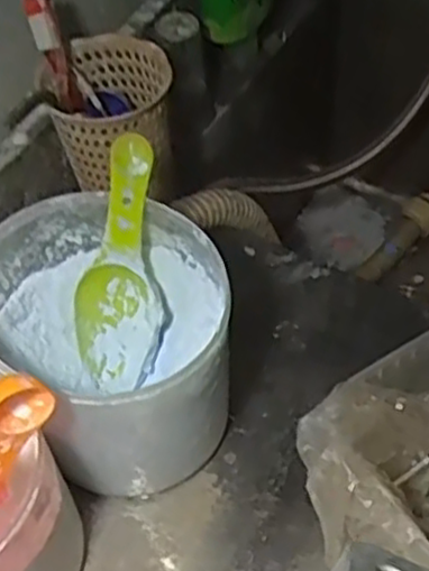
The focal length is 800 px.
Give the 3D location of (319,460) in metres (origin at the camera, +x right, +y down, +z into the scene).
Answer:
(0.061, 0.102, 0.455)

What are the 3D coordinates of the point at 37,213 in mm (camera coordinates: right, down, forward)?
(-114, -44, 546)

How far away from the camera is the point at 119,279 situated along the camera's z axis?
1.900 ft

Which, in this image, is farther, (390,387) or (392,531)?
(390,387)

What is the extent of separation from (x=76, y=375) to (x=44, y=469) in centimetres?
13.3

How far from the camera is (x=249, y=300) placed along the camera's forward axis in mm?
674

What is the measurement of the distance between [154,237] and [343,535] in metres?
0.24

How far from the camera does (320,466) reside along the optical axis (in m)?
0.46

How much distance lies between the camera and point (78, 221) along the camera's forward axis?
0.56 m

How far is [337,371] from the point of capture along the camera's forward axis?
24.70 inches

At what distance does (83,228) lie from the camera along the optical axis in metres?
0.57

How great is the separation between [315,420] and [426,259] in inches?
25.32

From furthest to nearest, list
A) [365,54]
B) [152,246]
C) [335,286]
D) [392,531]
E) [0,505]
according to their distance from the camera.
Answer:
1. [365,54]
2. [335,286]
3. [152,246]
4. [0,505]
5. [392,531]

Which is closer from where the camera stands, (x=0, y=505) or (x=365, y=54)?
(x=0, y=505)

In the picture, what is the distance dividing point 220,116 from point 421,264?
0.38 meters

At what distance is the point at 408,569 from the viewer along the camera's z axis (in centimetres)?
22.1

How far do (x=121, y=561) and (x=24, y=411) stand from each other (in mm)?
169

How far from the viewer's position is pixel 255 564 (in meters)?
0.54

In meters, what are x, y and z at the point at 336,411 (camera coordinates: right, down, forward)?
(0.074, 0.076, 0.475)

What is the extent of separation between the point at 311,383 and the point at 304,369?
1.5 centimetres

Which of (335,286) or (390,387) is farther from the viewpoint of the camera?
(335,286)

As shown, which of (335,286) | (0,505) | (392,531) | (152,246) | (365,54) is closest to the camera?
(392,531)

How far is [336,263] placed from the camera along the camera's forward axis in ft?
3.53
